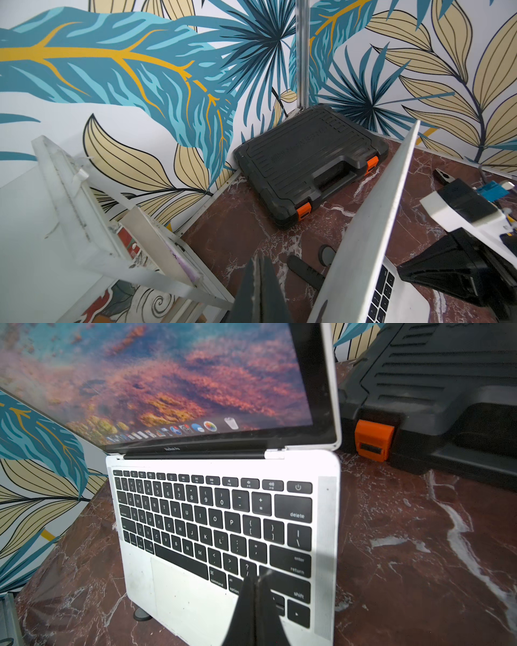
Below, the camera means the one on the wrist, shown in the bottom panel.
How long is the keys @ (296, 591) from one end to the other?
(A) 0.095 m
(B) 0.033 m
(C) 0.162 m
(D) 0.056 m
(B)
